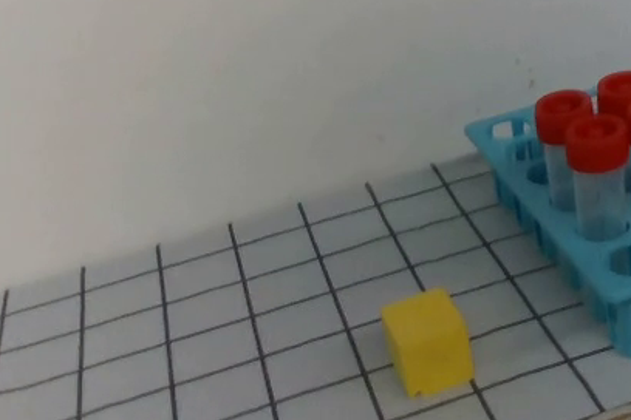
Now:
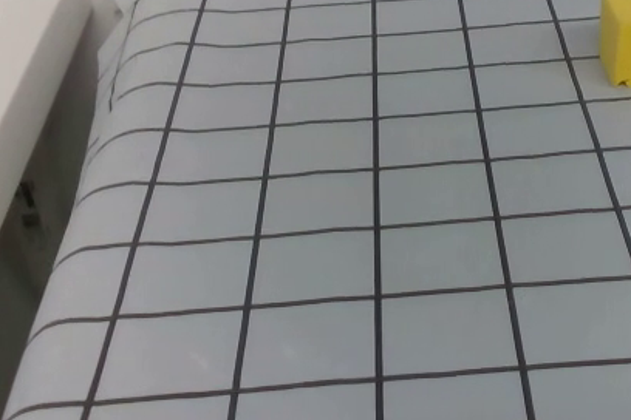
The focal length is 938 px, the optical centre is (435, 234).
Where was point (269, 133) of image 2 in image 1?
out of view
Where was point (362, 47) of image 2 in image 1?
[161, 402]
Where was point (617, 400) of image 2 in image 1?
out of view
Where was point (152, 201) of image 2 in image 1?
out of view
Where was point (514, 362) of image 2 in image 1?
out of view
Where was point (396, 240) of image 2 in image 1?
out of view
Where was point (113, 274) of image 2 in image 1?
out of view
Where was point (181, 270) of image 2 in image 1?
out of view
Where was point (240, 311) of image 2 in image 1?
out of view
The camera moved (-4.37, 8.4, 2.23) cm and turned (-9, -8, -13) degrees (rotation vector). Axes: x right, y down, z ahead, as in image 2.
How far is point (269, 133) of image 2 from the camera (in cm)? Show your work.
Match in image 1: out of view, so can't triangulate
Depth ~ 44.5 cm
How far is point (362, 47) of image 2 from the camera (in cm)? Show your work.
Match in image 1: (161, 402)
Lens distortion: small
With the camera's turn undone = (161, 402) rotated by (9, 8, 13) degrees = (287, 203)
Disparity in y = 203 - 47 = 156 px
Pixels from centre = 203 - 234 = -31 px
Depth = (focal length * move down - pixels from centre * move ahead) / disparity = (938 * 8.4 - (-31) * 2.23) / 156 = (7879.2 - (-69.13)) / 156 = 7948.33 / 156 = 51.0 cm
